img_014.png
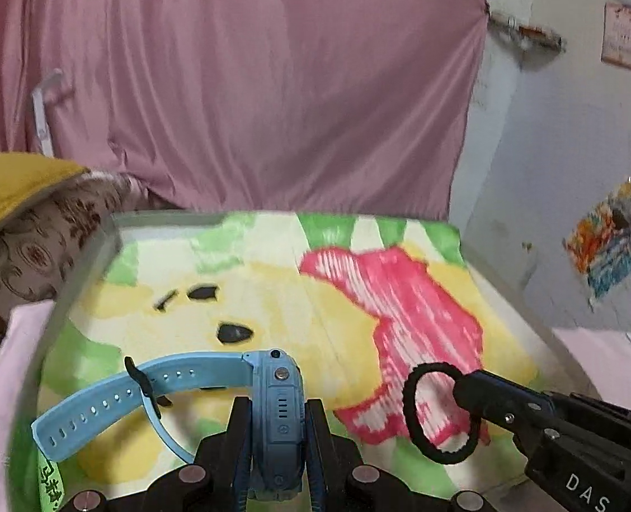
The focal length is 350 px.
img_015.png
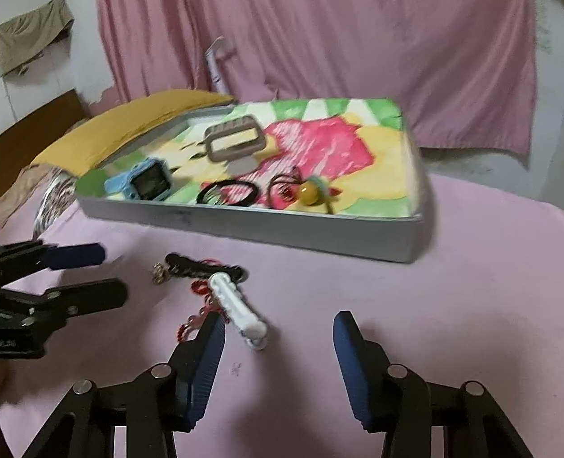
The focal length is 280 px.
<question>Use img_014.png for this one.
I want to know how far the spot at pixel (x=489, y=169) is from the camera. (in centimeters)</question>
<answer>136.8</answer>
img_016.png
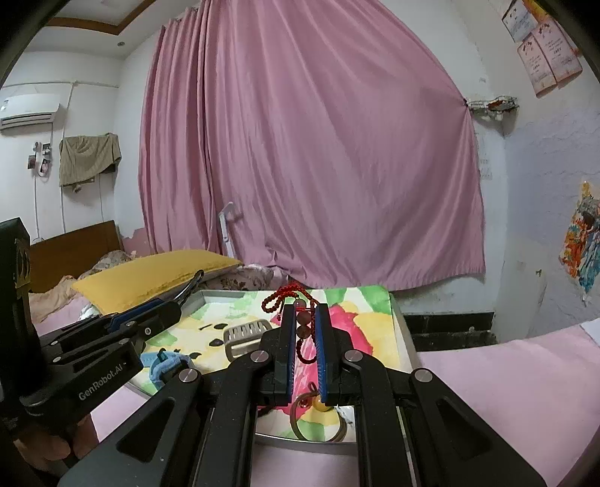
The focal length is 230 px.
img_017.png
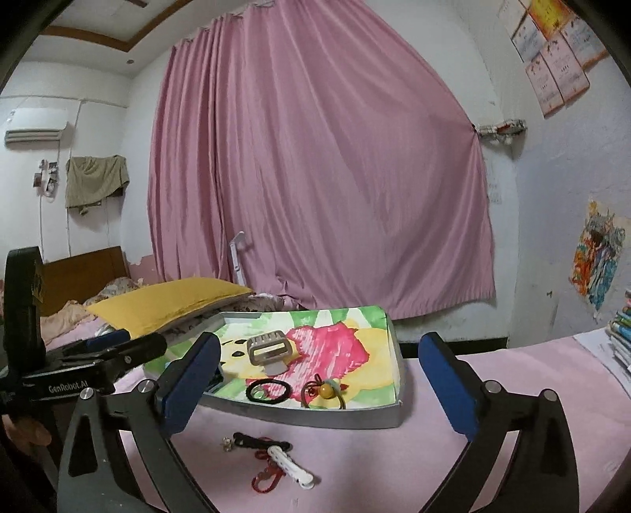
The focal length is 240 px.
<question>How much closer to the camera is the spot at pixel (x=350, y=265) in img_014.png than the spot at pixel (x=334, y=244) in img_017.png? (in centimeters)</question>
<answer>106.5</answer>
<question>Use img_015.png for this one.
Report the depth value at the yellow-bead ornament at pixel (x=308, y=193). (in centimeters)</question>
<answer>21.4</answer>
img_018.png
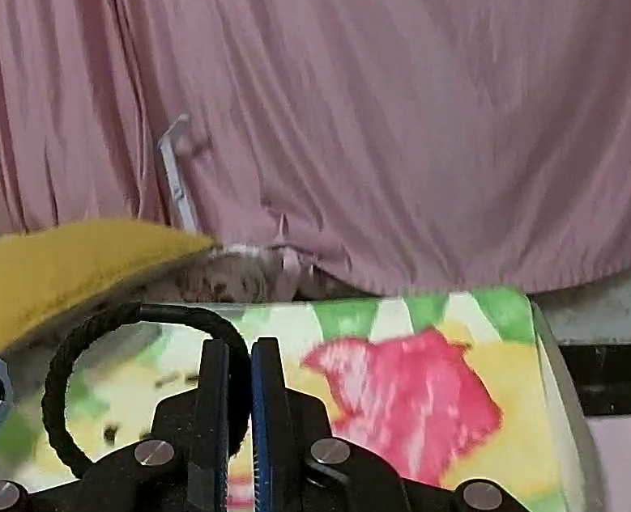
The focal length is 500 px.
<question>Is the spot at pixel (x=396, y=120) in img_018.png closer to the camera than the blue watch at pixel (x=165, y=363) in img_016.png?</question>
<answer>no</answer>
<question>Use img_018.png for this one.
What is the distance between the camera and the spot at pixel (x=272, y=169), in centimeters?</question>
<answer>142.4</answer>
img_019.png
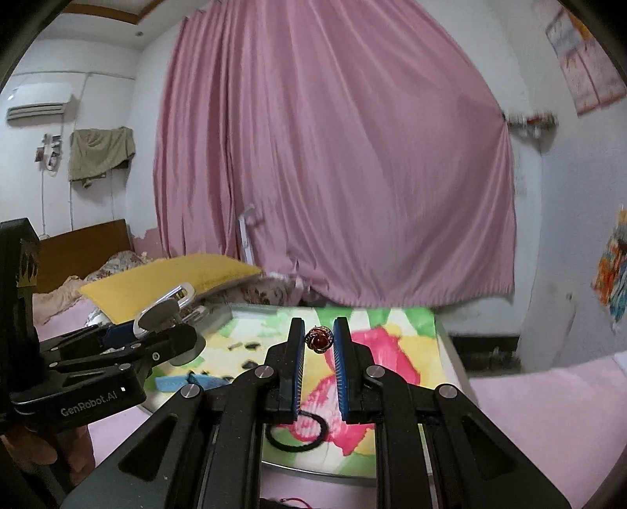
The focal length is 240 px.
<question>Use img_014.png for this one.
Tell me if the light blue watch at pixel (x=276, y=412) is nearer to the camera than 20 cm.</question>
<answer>yes</answer>
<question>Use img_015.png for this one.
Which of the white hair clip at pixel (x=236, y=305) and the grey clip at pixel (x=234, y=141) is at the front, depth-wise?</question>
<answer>white hair clip</answer>
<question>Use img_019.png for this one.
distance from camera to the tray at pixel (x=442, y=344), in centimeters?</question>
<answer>27.3</answer>
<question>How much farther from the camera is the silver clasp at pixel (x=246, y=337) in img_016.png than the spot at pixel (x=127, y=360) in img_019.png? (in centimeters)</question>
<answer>13.8</answer>
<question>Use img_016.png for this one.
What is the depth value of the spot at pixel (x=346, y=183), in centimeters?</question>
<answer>114.7</answer>
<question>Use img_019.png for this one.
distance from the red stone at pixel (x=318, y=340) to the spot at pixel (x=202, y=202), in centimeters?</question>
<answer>165.9</answer>
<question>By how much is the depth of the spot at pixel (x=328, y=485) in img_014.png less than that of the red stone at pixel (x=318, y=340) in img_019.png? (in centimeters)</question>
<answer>5.2</answer>
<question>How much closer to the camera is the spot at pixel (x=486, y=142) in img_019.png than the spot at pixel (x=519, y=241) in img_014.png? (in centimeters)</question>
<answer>32.8</answer>
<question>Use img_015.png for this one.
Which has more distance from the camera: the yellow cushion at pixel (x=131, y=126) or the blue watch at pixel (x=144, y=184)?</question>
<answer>yellow cushion</answer>
